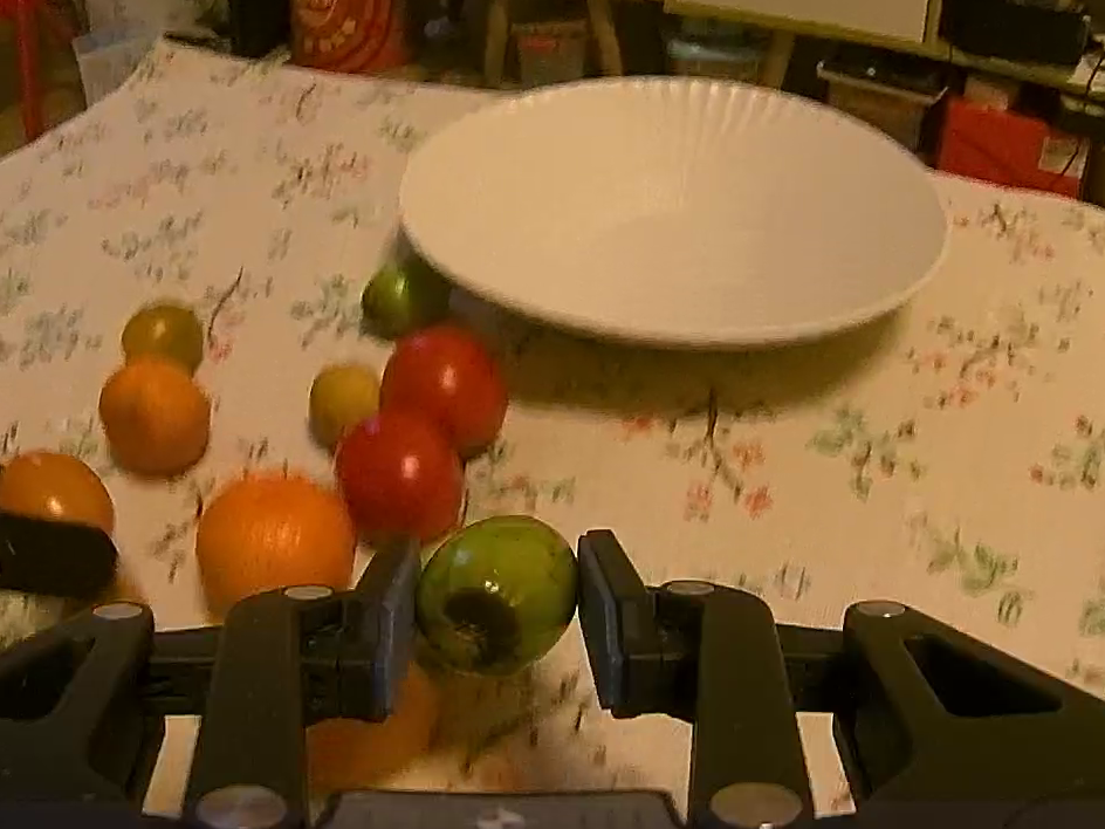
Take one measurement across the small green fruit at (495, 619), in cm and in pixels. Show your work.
Physical span ≈ 2.5 cm
Edge pixels: (495, 516), (495, 678)
Span in pixels = 678 - 516 = 162 px
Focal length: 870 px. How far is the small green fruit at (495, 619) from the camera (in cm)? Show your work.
Depth = focal length * physical span / span in pixels = 870 * 2.5 / 162 = 13.4 cm
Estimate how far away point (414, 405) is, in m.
0.25
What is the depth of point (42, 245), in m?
0.39
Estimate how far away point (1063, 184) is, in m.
1.03
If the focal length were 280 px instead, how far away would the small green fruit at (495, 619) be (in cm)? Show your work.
Depth = focal length * physical span / span in pixels = 280 * 2.5 / 162 = 4.3 cm
